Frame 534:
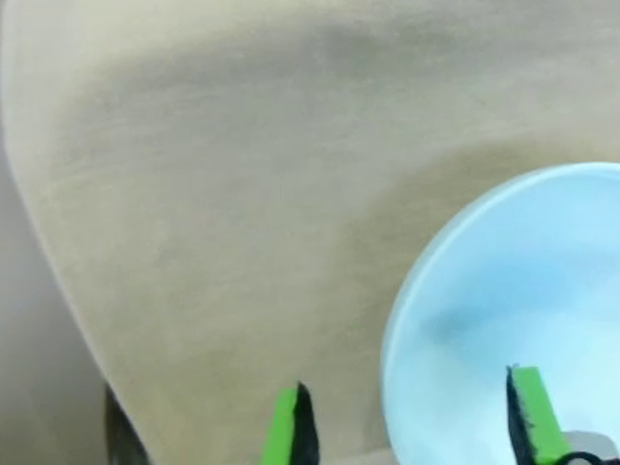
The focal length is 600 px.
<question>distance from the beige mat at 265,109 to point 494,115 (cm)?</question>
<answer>Around 7.3 centimeters.</answer>
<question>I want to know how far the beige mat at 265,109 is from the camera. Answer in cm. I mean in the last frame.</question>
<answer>Around 17.4 centimeters.</answer>
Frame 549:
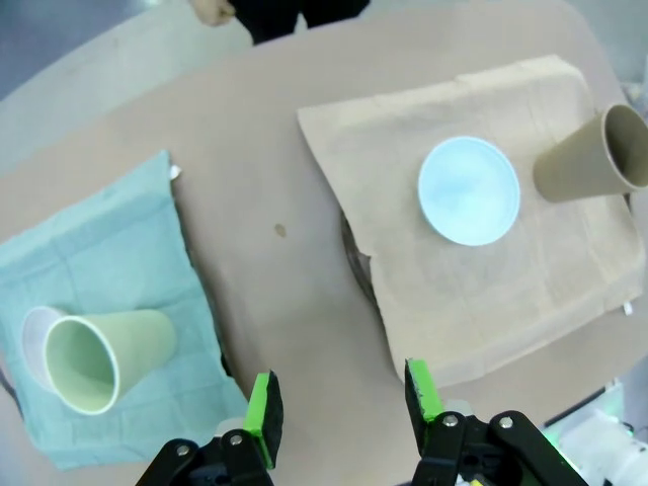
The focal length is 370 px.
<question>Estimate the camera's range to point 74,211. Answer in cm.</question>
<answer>Around 36.8 centimeters.</answer>
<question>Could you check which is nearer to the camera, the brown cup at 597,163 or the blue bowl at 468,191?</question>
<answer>The brown cup.</answer>
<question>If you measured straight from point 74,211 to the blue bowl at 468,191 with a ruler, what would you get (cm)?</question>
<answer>Around 45.4 centimeters.</answer>
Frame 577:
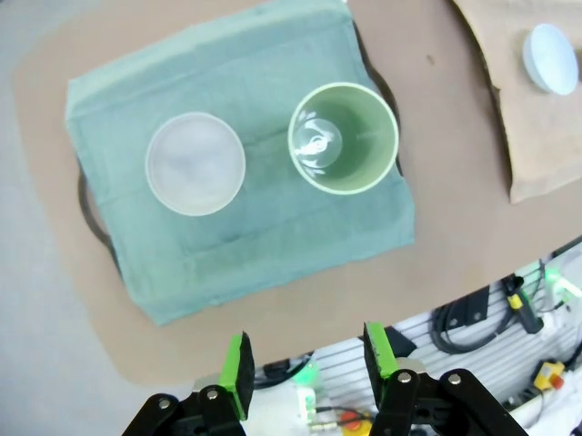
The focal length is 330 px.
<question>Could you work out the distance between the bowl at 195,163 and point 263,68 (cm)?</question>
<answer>Around 14.1 centimeters.</answer>
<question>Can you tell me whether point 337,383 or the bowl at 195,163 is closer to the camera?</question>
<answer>The bowl at 195,163.</answer>
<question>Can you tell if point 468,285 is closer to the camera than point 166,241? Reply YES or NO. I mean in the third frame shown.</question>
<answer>NO.</answer>
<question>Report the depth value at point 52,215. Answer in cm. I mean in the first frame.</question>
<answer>Around 17.7 centimeters.</answer>
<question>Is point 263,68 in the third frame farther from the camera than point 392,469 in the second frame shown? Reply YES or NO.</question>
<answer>NO.</answer>
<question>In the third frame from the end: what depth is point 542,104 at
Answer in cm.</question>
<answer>Around 18.8 centimeters.</answer>
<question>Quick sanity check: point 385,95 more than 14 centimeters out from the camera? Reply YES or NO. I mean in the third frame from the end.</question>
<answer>YES.</answer>
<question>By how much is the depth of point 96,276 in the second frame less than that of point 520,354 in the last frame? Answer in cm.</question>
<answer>27.4 centimeters.</answer>
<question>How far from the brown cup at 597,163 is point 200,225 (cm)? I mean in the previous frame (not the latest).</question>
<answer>Around 41.3 centimeters.</answer>
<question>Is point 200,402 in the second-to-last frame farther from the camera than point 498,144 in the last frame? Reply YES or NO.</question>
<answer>NO.</answer>
